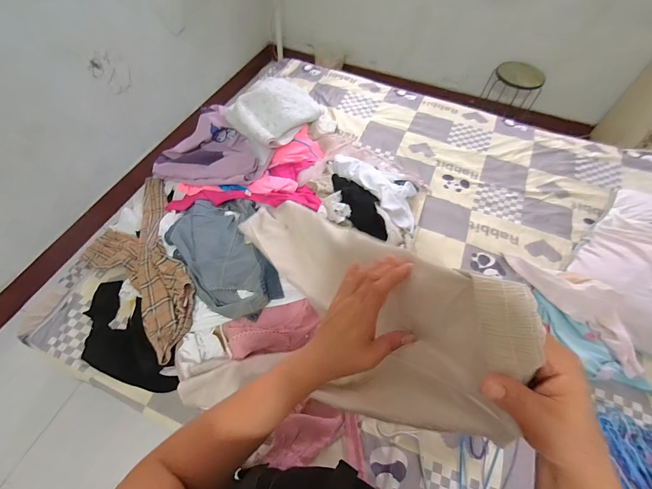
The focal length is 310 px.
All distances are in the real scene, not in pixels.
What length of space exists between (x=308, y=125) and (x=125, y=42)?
0.928 meters

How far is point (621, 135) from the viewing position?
166.1cm

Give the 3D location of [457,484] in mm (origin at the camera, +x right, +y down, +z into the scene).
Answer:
(321, 584, 743)

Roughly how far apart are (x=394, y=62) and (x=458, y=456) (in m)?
2.350

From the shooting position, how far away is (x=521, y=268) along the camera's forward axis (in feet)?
3.443

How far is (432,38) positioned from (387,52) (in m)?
0.300

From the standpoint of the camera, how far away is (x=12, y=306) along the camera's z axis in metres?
1.296

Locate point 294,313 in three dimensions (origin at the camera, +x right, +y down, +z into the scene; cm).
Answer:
(-8.6, 18.9, 83.5)

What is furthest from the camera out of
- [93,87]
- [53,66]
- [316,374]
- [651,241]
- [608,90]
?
[608,90]

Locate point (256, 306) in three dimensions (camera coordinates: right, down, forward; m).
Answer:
(-0.174, 0.157, 0.767)

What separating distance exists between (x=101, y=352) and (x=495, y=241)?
133.9cm

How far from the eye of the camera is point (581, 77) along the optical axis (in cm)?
181.3

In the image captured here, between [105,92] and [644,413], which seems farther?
[105,92]

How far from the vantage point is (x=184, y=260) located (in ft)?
2.821

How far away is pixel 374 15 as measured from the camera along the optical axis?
2028mm

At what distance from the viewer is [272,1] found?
1947mm

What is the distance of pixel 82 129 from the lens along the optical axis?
4.428ft

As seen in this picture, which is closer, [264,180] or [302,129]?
[264,180]

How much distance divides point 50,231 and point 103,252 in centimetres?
60.4

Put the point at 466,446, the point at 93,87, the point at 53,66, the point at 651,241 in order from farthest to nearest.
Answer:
the point at 93,87
the point at 53,66
the point at 651,241
the point at 466,446

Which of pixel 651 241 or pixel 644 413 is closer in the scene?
pixel 644 413

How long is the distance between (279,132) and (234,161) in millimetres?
201

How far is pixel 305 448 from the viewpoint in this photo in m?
0.770
